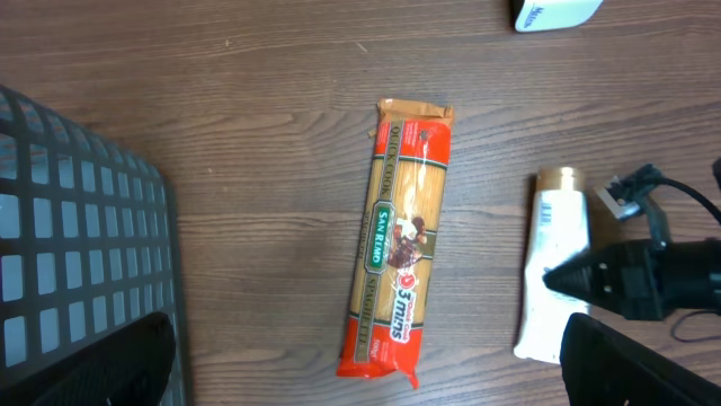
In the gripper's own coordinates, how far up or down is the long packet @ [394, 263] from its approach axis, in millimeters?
161 down
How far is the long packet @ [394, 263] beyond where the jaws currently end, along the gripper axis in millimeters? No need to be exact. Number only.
260
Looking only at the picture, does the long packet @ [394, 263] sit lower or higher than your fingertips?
higher
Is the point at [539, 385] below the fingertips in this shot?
yes
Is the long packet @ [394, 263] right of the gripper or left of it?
right
